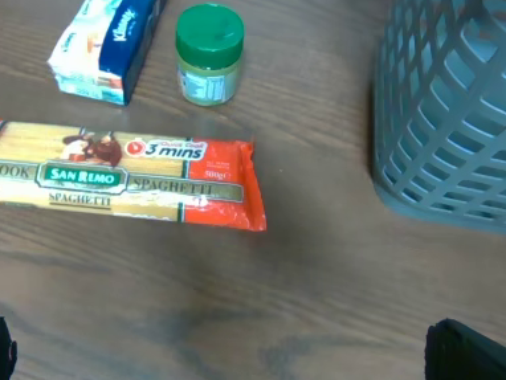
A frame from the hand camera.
1. Jaw opening for the green-lidded jar, in mm? A rough figure will do.
Looks like 60 millimeters.
2. Tell me how long the green-lidded jar is, end to end. [mm] A rough figure will do.
About 99 millimeters, I think.
3. How far is the green-lidded jar from me, looking through this camera, in mm? A rough figure will do.
405 millimeters.
